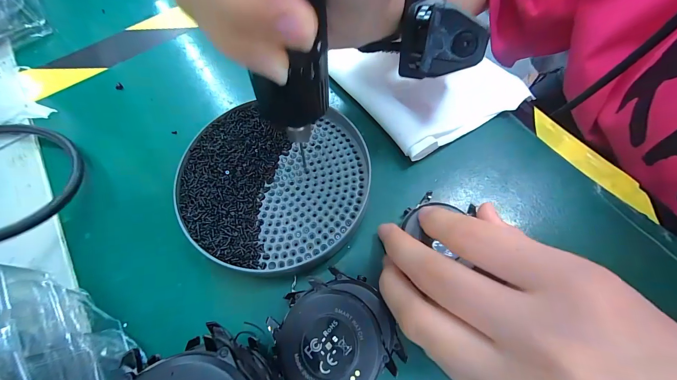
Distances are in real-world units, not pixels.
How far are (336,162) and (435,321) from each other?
4.23 inches

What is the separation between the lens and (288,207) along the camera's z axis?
0.17 meters

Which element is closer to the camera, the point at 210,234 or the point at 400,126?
the point at 210,234

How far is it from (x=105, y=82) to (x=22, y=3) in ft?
0.34

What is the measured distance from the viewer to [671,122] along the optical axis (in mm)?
173

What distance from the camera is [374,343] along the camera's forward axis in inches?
4.81

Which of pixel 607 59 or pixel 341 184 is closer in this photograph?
pixel 341 184

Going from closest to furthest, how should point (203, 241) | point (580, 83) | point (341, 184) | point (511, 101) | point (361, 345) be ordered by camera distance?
point (361, 345) → point (203, 241) → point (341, 184) → point (511, 101) → point (580, 83)

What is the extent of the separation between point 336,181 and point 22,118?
0.24 m

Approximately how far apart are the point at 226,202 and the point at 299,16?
0.369 ft

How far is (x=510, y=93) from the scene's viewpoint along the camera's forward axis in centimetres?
20.5

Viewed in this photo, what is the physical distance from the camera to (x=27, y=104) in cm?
22.0

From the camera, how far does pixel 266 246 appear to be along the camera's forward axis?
16.3 cm

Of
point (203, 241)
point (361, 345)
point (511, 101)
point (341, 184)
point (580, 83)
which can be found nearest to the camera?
point (361, 345)

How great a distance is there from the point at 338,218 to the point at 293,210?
0.03 m

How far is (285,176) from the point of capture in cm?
18.1

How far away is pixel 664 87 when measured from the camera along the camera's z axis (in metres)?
0.17

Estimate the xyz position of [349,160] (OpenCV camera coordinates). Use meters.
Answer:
(0.007, -0.019, 0.184)

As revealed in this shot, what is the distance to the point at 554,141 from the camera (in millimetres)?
191

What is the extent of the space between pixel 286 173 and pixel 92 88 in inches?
7.30

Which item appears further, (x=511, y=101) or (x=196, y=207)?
(x=511, y=101)

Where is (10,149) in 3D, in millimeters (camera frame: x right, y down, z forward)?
(-233, -29, 205)

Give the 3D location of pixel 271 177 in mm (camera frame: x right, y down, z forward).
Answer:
(-42, -7, 180)
